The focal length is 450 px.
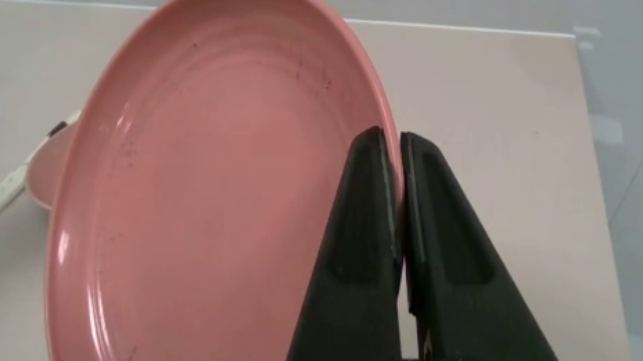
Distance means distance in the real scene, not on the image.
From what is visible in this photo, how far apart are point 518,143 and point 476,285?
0.480 m

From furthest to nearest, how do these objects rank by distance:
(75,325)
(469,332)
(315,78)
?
(75,325) > (315,78) > (469,332)

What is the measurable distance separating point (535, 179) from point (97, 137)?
0.427 m

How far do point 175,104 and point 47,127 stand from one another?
534 millimetres

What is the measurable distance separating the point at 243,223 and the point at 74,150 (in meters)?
0.087

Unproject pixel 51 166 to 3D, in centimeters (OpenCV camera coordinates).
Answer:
(-24.9, -1.4, 44.1)

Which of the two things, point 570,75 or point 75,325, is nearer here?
point 75,325

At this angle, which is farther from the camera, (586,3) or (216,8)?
(586,3)

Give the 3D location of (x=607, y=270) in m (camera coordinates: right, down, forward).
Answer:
(0.256, 0.081, 0.387)

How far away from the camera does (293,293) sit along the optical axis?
144 millimetres

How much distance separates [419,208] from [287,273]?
6.7 cm

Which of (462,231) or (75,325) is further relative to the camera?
(75,325)

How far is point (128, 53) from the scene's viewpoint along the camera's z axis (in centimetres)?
18.1

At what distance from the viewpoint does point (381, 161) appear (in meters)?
0.105

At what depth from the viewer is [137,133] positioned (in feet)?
0.637

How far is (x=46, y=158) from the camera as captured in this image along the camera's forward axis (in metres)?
0.443

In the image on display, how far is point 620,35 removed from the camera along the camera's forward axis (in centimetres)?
57.1

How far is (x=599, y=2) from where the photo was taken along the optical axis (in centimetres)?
55.0

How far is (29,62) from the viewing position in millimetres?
749

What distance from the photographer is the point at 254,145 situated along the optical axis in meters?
0.164

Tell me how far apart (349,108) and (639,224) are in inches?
34.91

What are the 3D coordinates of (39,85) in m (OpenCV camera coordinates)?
(-0.419, -0.144, 0.703)

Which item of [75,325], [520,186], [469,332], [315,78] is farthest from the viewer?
[520,186]
